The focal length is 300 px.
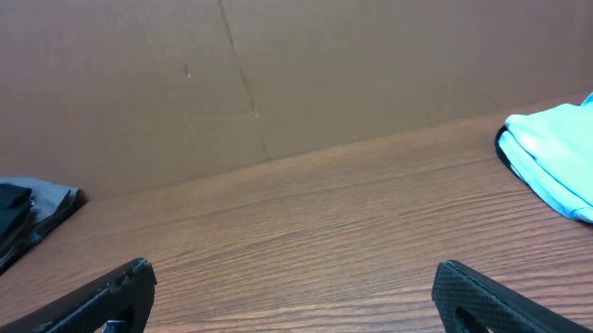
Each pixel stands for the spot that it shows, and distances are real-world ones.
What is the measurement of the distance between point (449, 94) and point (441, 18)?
0.140 meters

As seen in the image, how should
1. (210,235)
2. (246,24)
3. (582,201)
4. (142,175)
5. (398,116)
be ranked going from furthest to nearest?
(142,175)
(398,116)
(246,24)
(210,235)
(582,201)

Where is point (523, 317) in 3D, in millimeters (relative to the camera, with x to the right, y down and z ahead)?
(46, 31, 60)

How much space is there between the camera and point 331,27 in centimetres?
53.0

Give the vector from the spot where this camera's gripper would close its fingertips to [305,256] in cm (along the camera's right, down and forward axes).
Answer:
(1.4, 7.7, 27.2)

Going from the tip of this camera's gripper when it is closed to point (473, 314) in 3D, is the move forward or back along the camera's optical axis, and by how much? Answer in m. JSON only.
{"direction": "back", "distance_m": 0.019}

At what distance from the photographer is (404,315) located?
26.8cm

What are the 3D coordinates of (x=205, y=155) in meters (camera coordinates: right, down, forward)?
(-0.191, -0.020, 0.648)

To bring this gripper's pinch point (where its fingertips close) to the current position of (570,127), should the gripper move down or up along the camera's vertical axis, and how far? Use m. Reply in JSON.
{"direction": "up", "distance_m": 0.089}

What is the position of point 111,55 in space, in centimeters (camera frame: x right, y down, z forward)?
(-34.1, -20.4, 55.7)

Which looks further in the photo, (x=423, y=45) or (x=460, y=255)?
(x=423, y=45)

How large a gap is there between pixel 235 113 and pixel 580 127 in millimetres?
554

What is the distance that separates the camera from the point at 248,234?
1.432 ft

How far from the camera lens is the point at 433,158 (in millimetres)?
494

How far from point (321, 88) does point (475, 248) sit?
381 mm

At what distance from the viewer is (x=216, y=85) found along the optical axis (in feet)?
1.901

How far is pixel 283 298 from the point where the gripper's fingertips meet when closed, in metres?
0.249

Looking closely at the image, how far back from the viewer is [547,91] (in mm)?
573

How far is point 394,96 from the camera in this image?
58.3 centimetres

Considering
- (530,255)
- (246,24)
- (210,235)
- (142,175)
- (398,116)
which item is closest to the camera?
(530,255)

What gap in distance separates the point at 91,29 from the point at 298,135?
42.7cm

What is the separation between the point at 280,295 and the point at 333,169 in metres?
0.272

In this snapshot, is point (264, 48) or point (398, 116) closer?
point (264, 48)

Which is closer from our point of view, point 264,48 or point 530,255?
point 530,255

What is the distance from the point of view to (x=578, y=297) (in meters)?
0.245

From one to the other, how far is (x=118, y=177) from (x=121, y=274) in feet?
2.281

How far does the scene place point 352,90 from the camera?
580mm
